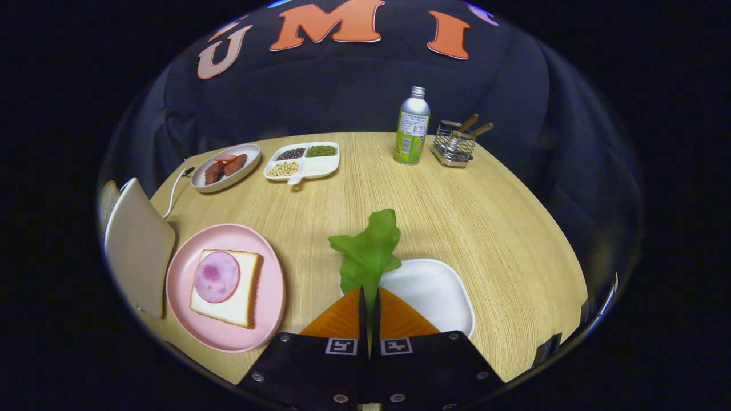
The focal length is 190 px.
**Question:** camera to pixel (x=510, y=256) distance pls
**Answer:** 22.6 centimeters.

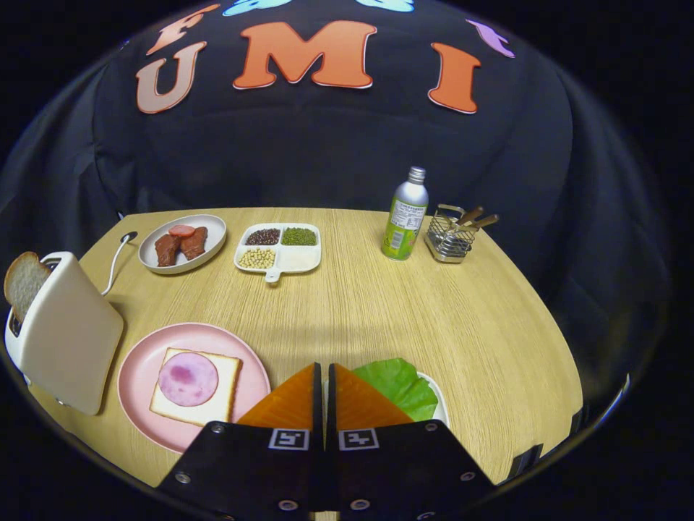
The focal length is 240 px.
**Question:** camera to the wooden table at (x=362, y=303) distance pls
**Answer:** 36.4 centimeters.

